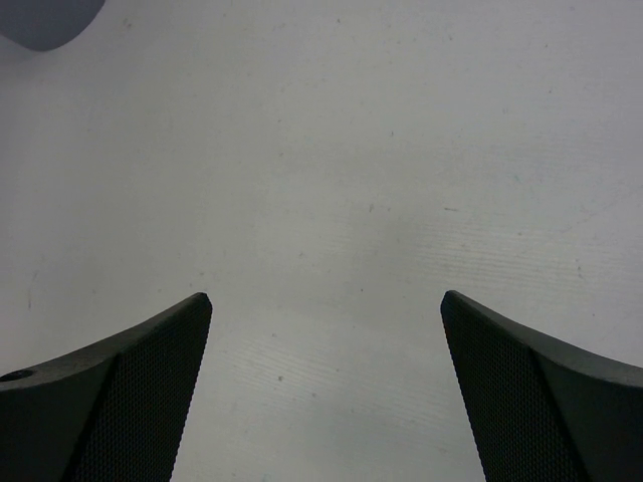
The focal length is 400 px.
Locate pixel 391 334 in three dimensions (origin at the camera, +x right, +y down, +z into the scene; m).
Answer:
(0.048, 0.068, 0.305)

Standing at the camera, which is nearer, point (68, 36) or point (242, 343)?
point (242, 343)

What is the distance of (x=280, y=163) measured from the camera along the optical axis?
361 mm

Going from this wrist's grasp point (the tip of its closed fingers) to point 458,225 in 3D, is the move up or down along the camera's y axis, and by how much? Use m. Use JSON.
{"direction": "up", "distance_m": 0.035}

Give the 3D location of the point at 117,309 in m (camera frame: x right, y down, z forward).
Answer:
(-0.214, 0.063, 0.396)

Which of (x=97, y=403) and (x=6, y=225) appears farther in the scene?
(x=6, y=225)

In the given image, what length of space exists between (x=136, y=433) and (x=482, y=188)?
10.94 inches

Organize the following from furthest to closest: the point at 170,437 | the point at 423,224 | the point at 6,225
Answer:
1. the point at 6,225
2. the point at 423,224
3. the point at 170,437

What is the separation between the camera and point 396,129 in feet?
1.084

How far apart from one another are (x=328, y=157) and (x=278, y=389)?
202mm

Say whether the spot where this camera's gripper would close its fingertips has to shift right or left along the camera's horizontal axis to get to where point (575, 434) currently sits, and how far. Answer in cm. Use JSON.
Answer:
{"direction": "right", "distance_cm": 4.5}

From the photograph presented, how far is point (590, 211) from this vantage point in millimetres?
274

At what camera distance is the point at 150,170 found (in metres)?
0.412

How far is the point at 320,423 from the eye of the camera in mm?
311

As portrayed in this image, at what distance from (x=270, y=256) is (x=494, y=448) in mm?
267

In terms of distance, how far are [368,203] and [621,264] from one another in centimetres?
18.3

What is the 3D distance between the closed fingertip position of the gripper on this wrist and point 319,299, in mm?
181

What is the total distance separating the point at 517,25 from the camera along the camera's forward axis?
0.311 m

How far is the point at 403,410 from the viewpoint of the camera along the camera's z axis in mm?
293

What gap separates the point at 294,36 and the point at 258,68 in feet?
0.152

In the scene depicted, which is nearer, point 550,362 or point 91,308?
point 550,362

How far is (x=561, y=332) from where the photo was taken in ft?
0.879

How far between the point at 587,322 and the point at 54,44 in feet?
2.114

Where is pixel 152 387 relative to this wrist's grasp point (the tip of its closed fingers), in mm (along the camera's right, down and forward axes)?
(-44, 18, -48)

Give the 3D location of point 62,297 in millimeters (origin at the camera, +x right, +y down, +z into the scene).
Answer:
(-289, 55, 423)

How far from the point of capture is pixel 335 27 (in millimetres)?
367

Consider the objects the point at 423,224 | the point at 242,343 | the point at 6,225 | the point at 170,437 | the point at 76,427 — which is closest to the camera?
the point at 76,427
